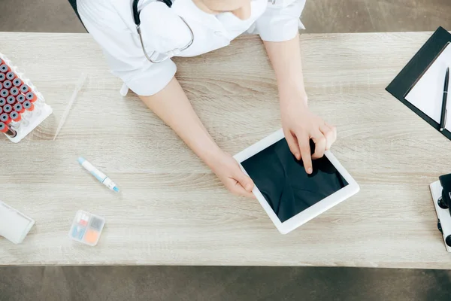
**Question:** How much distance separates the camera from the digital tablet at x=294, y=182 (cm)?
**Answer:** Approximately 131.4cm

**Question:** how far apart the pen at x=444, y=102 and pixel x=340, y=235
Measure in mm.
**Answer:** Approximately 401mm

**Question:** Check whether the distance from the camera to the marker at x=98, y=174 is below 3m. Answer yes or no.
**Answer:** Yes

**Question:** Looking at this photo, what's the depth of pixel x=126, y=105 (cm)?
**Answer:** Approximately 141.1cm

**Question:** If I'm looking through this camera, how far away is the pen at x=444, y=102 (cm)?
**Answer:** Approximately 138.3cm

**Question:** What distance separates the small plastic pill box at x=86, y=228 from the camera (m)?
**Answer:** Approximately 1.332m

